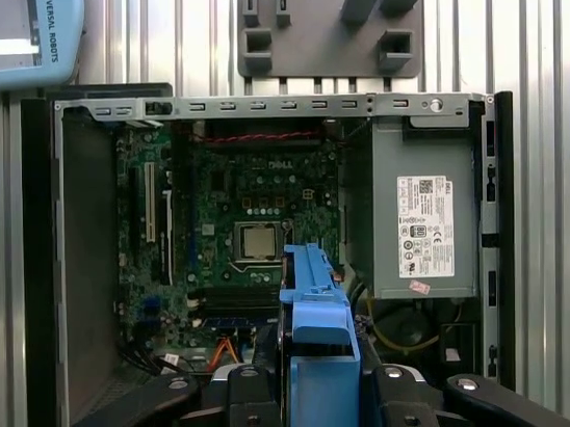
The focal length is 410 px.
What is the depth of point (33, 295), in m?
0.29
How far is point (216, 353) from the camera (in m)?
0.42
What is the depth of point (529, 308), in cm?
47.0
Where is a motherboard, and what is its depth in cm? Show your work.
Pixel: (210, 209)
Opposite edges: (119, 237), (339, 237)
Apparent size = 339 - 119 = 220 px
True size ~ 24.2 cm
Distance from the camera = focal length * true size / apparent size = 410 * 24.2 / 220 = 45.1 cm
